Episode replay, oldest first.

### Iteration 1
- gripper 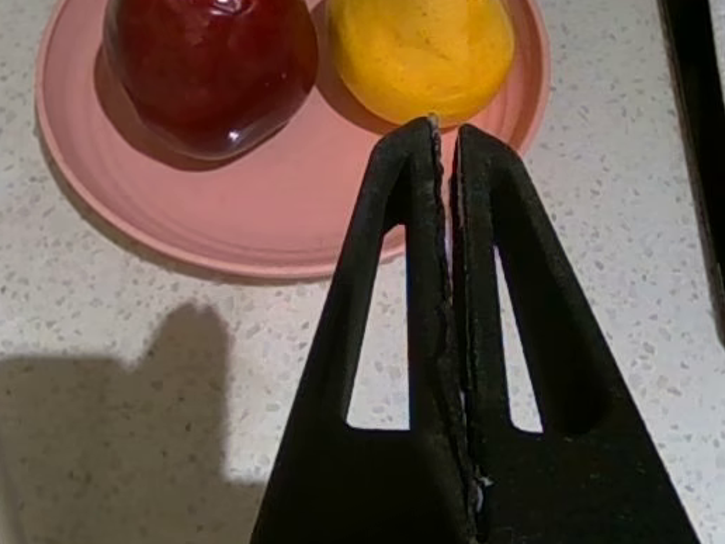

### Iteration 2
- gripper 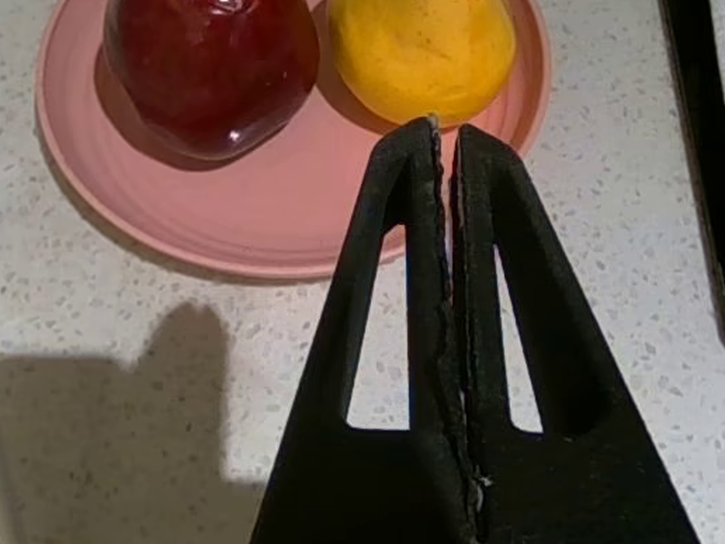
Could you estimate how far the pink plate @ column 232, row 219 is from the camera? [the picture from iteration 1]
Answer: approximately 32.1 cm
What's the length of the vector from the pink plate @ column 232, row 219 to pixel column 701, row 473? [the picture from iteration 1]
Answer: approximately 17.5 cm
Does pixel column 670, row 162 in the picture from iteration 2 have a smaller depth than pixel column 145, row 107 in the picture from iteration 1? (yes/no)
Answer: no
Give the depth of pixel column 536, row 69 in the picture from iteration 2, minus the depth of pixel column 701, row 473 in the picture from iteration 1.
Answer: 5.7 cm
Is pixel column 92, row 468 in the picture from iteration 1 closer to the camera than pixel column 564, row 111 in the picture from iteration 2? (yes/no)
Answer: yes
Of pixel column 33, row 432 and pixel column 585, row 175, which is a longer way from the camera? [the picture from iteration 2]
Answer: pixel column 585, row 175
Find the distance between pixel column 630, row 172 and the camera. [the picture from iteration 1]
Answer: approximately 34.9 cm
